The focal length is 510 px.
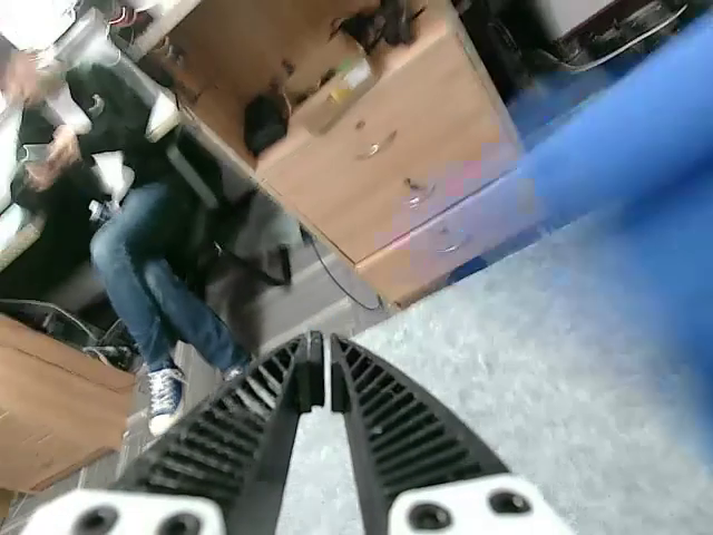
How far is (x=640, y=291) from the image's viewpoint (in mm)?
367

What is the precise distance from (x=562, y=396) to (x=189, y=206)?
1554 millimetres

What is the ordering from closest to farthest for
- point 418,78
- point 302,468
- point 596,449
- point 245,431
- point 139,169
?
point 245,431
point 596,449
point 302,468
point 418,78
point 139,169

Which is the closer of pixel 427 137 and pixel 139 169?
pixel 427 137

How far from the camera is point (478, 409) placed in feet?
1.325

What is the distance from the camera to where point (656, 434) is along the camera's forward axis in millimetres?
321

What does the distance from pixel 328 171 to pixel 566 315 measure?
92.4 centimetres

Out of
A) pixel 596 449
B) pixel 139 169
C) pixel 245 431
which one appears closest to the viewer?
pixel 245 431

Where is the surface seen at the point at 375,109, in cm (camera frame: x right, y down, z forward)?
(7.6, -34.5, 115.7)

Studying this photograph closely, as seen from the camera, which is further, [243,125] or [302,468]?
[243,125]

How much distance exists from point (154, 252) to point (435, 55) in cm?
103.0

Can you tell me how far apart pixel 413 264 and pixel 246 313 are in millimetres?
779

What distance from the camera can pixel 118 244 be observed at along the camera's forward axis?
1.500m

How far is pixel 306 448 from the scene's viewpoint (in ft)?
1.651

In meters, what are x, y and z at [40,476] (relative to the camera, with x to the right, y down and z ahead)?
(-1.221, 0.870, 2.049)

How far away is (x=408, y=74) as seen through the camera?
1.114 m

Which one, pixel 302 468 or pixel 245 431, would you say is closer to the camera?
pixel 245 431

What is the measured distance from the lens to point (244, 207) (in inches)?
93.87

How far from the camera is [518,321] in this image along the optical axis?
16.46 inches

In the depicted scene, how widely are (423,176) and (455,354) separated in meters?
0.913

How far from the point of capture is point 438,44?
1078mm

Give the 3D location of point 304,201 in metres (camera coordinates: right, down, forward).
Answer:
(-0.098, -0.155, 1.309)

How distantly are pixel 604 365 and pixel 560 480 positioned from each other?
0.281 ft
